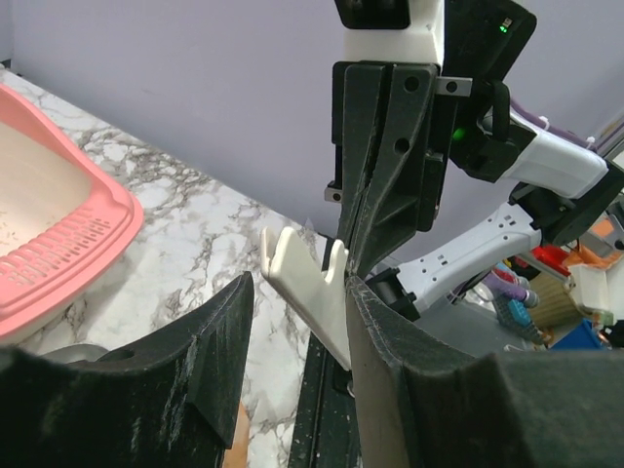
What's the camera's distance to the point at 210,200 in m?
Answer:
Approx. 0.718m.
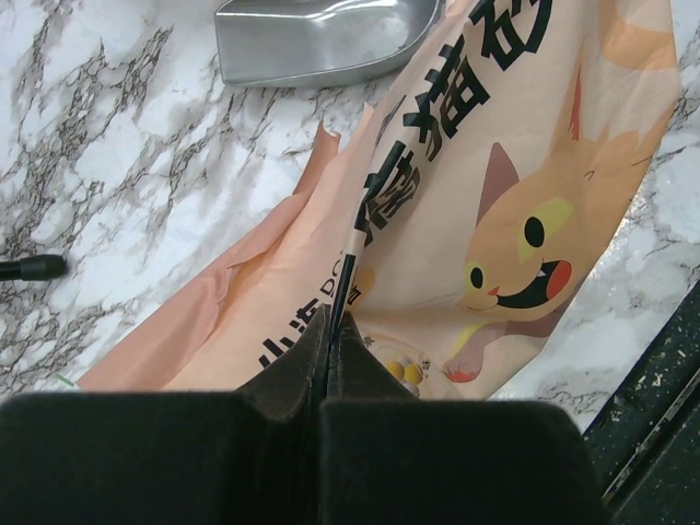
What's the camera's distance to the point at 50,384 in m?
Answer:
Approx. 0.302m.
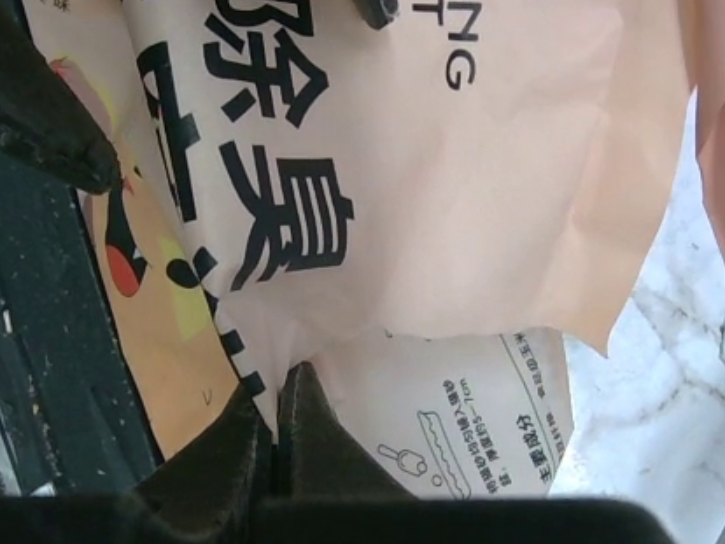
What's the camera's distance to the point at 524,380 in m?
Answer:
Approx. 0.170m.
